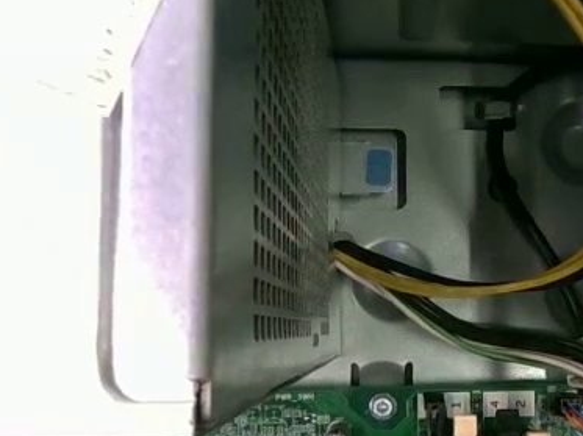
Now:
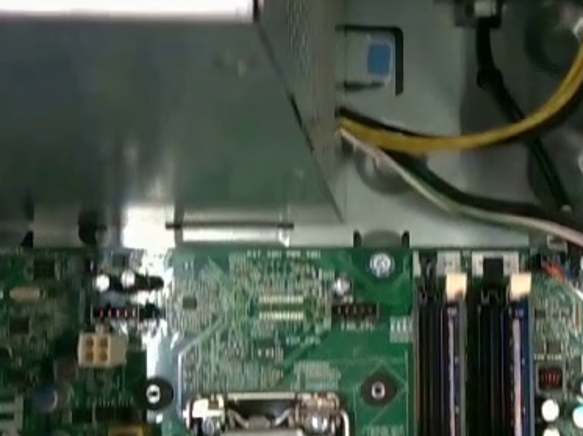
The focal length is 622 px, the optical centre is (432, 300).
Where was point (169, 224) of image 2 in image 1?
hidden
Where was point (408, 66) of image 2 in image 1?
[412, 173]
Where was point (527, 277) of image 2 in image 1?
[546, 435]
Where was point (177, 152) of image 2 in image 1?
hidden
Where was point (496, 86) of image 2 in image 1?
[509, 197]
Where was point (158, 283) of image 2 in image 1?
hidden
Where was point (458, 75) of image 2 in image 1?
[468, 184]
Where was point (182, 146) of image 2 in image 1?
hidden
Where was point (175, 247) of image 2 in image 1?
hidden
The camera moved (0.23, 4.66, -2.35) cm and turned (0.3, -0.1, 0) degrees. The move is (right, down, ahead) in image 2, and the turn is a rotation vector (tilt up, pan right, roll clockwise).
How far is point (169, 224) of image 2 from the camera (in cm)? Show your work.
Same point in image 1: hidden, so can't triangulate
Depth ≈ 21.4 cm
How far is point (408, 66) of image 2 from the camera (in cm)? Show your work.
Same point in image 1: (412, 173)
Lens distortion: small
Corrected for the turn = (412, 173) rotated by (-0.3, 0.1, 0) degrees = (413, 176)
Shift in y = 176 - 66 = 110 px
Pixels from centre = 176 - 300 = -124 px
Depth = (focal length · move down - pixels from centre · move ahead) / shift = (622 · 4.66 - (-124) · (-2.35)) / 110 = (2898.52 - 291.4) / 110 = 2607.12 / 110 = 23.7 cm
